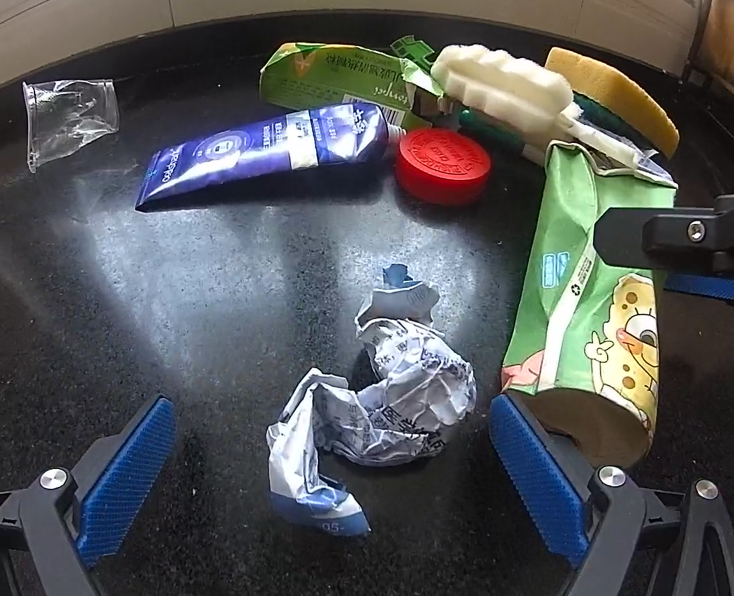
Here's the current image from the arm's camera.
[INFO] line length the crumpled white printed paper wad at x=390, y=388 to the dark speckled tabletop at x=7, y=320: 18.9 cm
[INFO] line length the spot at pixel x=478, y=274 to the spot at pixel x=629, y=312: 7.6 cm
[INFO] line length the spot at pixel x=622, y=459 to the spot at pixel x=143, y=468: 14.3 cm
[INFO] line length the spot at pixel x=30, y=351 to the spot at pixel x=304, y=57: 22.9 cm
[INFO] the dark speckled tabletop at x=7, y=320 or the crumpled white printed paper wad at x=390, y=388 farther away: the dark speckled tabletop
